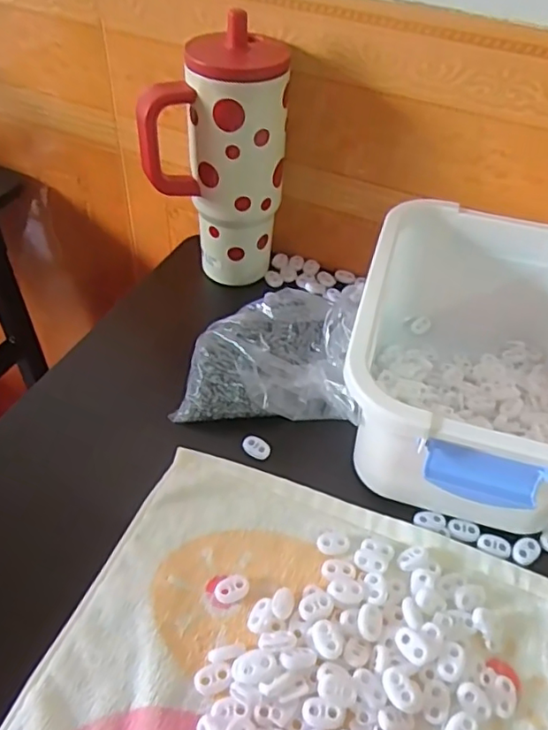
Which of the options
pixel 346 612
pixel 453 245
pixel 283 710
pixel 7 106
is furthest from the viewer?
pixel 7 106

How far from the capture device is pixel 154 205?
2.226 ft

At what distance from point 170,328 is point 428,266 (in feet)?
0.944

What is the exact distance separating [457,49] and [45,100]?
1.520 feet

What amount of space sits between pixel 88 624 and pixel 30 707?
5.1 centimetres

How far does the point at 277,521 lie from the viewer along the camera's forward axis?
0.408 metres

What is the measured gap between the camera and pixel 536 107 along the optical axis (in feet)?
1.448

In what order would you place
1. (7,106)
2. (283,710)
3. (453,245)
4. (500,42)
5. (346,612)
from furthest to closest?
(7,106)
(453,245)
(500,42)
(346,612)
(283,710)

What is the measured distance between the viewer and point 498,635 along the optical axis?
35.9cm

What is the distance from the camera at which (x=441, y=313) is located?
0.549m

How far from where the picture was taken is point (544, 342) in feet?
1.741

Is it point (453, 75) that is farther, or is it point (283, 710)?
point (453, 75)

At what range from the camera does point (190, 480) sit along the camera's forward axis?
42.5 centimetres

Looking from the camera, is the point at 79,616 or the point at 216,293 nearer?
the point at 79,616

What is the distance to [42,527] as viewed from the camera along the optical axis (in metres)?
0.559

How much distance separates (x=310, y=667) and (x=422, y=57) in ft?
1.460

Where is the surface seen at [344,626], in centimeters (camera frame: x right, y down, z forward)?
(4.3, 16.0, 35.2)

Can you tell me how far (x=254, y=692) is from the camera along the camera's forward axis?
321 mm

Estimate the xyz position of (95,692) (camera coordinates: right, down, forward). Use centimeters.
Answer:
(-10.2, 18.7, 32.8)

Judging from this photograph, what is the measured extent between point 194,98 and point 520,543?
0.421m

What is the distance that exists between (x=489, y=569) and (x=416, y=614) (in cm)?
6.7

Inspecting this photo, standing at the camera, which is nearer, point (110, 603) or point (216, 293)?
point (110, 603)

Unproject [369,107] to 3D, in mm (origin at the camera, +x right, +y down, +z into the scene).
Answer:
(83, -225, 502)
